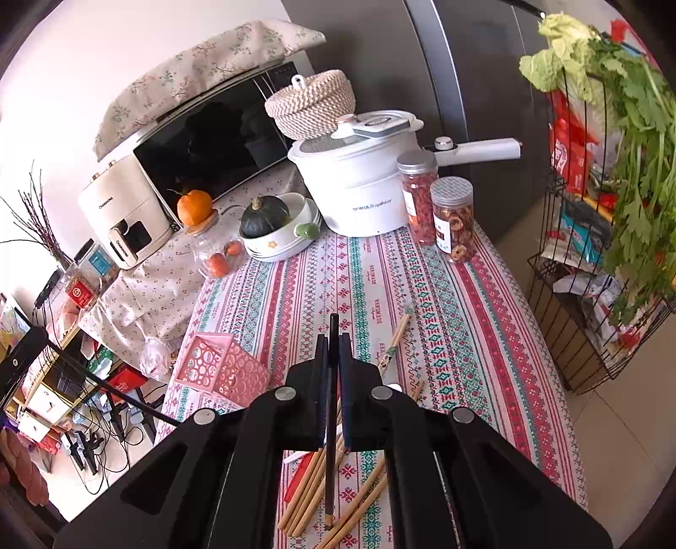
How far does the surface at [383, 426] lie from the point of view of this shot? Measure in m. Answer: 0.070
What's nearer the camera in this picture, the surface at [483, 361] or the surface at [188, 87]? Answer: surface at [483, 361]
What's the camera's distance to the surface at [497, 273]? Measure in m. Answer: 0.323
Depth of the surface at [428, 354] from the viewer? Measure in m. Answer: 0.289
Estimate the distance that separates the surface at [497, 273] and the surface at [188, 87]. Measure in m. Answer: 0.695
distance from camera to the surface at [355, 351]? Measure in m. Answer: 0.329
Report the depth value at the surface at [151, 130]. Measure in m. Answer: 0.412
